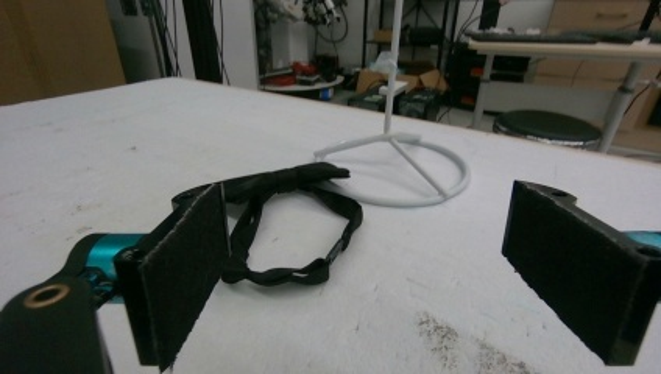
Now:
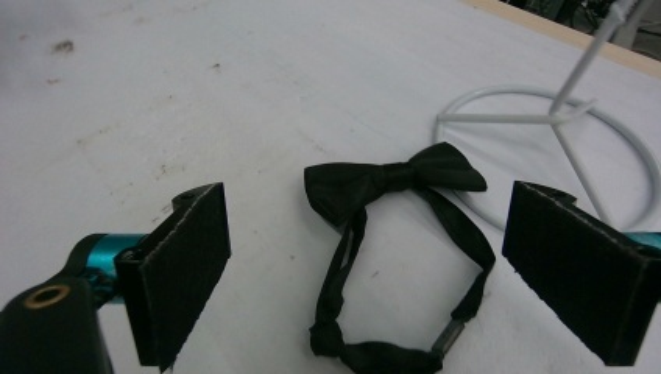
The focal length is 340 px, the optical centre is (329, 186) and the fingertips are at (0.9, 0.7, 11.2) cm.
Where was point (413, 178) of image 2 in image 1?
[297, 176]
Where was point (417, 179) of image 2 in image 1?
[299, 177]
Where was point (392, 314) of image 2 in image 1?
[290, 258]
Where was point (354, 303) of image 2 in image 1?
[259, 257]
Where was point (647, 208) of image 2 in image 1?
[461, 181]
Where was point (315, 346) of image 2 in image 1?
[226, 276]
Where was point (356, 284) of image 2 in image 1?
[260, 246]
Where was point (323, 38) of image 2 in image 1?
[225, 128]
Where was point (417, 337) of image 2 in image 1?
[310, 262]
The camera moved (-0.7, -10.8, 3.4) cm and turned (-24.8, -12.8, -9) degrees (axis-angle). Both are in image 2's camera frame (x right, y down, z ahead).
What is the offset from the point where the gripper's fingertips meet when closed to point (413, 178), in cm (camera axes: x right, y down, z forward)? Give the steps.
Same point in image 1: (297, 176)
Lens distortion: small
Without the rotation = (297, 176) rotated by (24.8, 12.8, 9) degrees = (390, 17)
Disparity in y = 17 - 178 = -161 px
Pixels from centre = 17 - 186 = -169 px
Depth = (focal length · move down - pixels from centre · move ahead) / disparity = (340 · (-10.8) - (-169) · 3.4) / (-161) = (-3672 - (-574.6)) / (-161) = -3097.4 / (-161) = 19.2 cm
Right of the camera = (x - centre x) · depth / focal length = (413 - 329) · 19.2 / 340 = 4.7 cm
Down from the camera = (y - centre y) · depth / focal length = (178 - 186) · 19.2 / 340 = -0.5 cm
From the fingertips = (right, down, depth) - fingertips = (4.7, -0.5, 19.2) - (0.9, 0.7, 11.2) = (3.8, -1.2, 8.0) cm
Between the fingers? no
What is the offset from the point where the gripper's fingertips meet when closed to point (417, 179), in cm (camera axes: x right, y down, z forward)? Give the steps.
Same point in image 1: (299, 177)
Lens distortion: small
Without the rotation = (299, 177) rotated by (24.8, 12.8, 9) degrees = (392, 18)
Disparity in y = 18 - 179 = -161 px
Pixels from centre = 18 - 186 = -168 px
Depth = (focal length · move down - pixels from centre · move ahead) / disparity = (340 · (-10.8) - (-168) · 3.4) / (-161) = (-3672 - (-571.2)) / (-161) = -3100.8 / (-161) = 19.3 cm
Right of the camera = (x - centre x) · depth / focal length = (417 - 329) · 19.3 / 340 = 5.0 cm
Down from the camera = (y - centre y) · depth / focal length = (179 - 186) · 19.3 / 340 = -0.4 cm
From the fingertips = (right, down, depth) - fingertips = (5.0, -0.4, 19.3) - (0.9, 0.7, 11.2) = (4.1, -1.1, 8.1) cm
Between the fingers? no
